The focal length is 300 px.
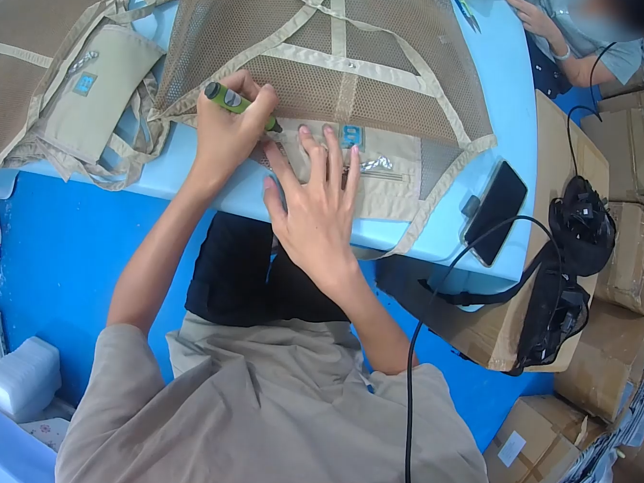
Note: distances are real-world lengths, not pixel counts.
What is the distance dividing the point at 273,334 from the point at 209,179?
31.6 cm

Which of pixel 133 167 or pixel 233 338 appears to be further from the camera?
pixel 233 338

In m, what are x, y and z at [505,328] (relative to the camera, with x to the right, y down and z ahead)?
(0.370, 0.166, 0.484)

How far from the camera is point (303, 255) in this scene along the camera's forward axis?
33.9 centimetres

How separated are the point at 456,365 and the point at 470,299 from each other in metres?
1.054

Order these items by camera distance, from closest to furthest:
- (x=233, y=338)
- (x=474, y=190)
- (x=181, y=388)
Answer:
(x=181, y=388)
(x=474, y=190)
(x=233, y=338)

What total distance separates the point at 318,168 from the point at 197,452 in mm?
327

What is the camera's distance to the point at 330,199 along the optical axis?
1.092ft

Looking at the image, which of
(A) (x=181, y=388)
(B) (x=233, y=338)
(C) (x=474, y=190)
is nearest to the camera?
(A) (x=181, y=388)

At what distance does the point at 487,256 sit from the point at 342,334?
30.3cm

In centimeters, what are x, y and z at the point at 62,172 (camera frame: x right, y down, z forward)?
(-35.2, -10.0, 28.1)

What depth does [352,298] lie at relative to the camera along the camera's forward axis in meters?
0.353

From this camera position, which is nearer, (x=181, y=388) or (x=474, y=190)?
(x=181, y=388)

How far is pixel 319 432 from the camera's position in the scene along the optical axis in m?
0.331

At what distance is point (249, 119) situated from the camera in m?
0.275

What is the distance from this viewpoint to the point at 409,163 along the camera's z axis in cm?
38.2

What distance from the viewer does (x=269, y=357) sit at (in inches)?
18.50

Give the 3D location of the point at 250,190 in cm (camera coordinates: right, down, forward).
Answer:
(-8.8, -6.3, 35.6)

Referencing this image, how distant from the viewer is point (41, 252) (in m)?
0.905

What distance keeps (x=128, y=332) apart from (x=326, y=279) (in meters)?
0.249

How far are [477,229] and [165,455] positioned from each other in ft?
1.587

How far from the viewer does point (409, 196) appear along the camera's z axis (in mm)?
386
